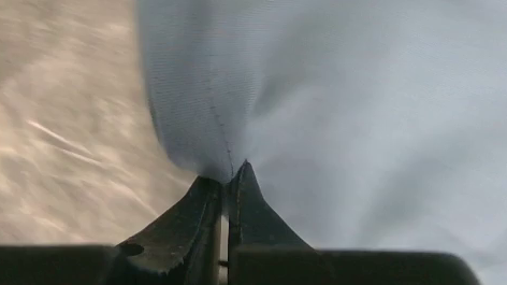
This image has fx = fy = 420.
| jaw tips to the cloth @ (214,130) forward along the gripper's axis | 1.6 cm. |
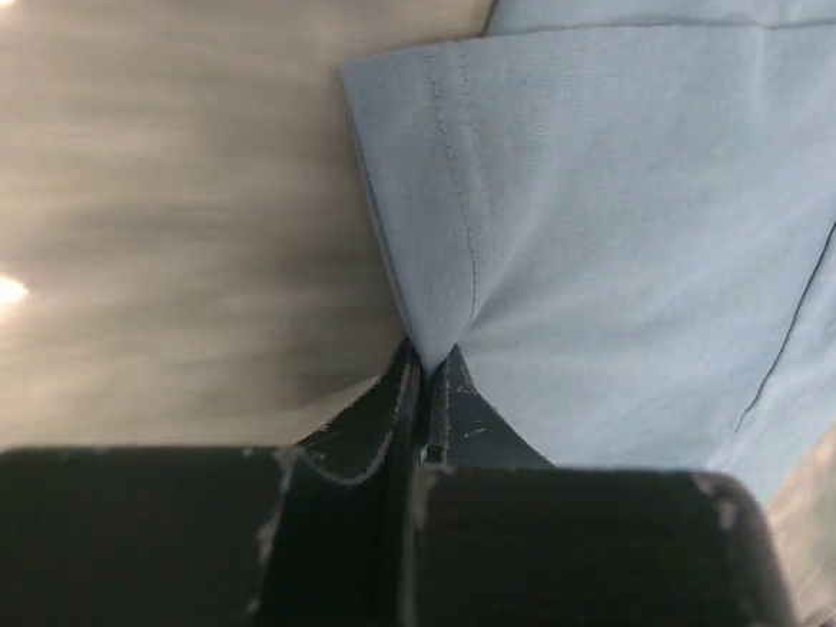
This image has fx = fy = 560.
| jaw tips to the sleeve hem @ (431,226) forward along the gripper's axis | 1.4 cm. |
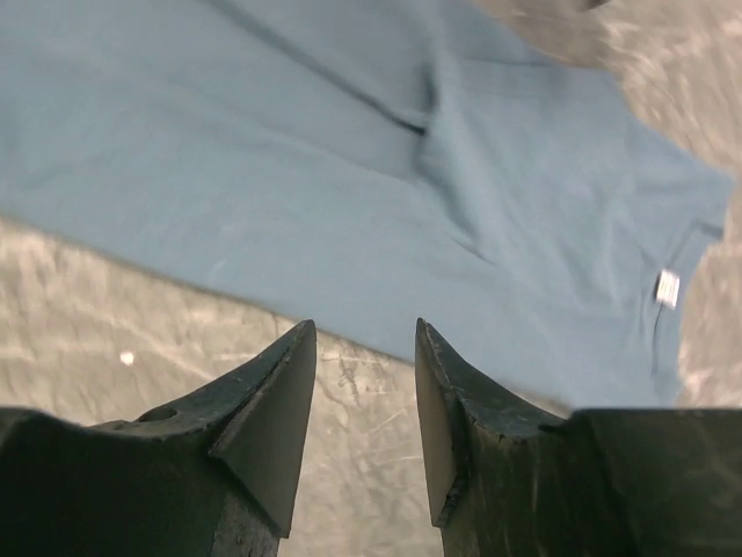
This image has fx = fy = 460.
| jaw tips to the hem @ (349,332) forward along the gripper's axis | 9.1 cm. |
